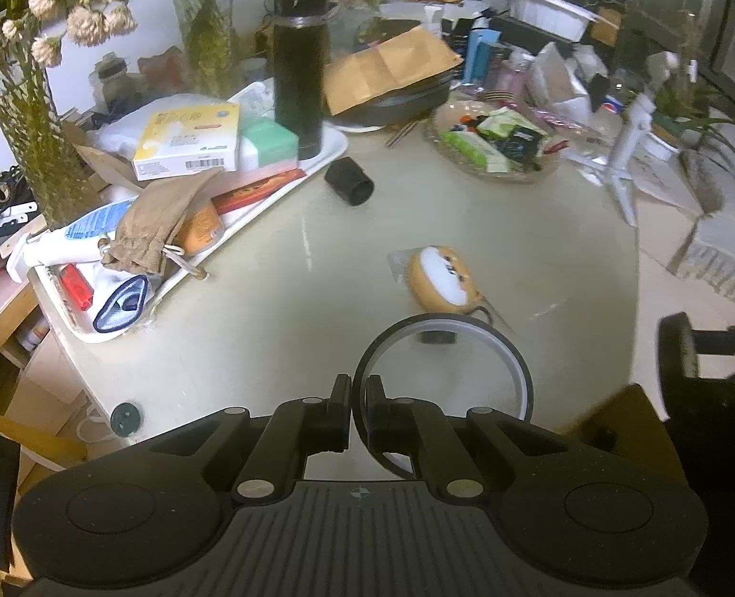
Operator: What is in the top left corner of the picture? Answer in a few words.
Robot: Pale dried flowers
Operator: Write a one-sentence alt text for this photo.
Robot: A black robot gripper reaches over a cluttered table with assorted household items around its edges.
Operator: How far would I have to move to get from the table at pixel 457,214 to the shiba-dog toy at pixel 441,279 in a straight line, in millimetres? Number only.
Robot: 155
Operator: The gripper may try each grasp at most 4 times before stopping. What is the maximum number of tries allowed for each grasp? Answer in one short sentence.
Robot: Each grasp may be tried at most 4 times.
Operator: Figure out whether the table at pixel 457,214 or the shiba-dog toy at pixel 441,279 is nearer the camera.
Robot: shiba-dog toy
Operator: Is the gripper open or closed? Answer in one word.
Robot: Closed
